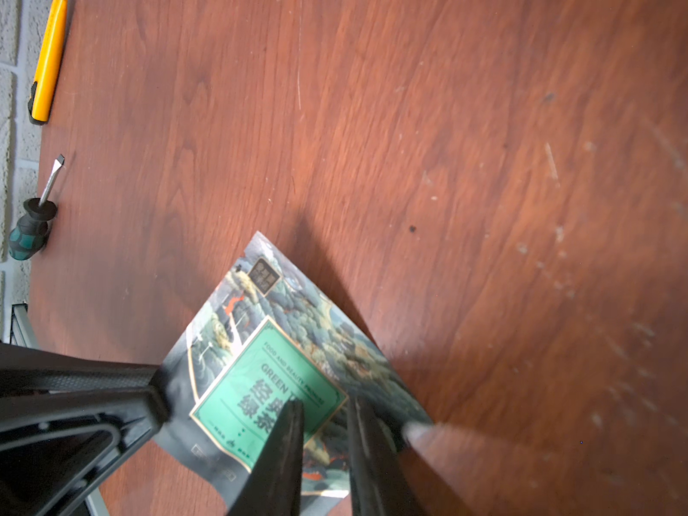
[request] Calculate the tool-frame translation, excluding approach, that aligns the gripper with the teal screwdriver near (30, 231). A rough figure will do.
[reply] To line the gripper up with the teal screwdriver near (30, 231) in its own frame, it should move 33 centimeters left and 4 centimeters down.
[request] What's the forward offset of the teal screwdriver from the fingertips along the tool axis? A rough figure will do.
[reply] The remaining forward travel before the fingers are even with the teal screwdriver is 23 centimeters.
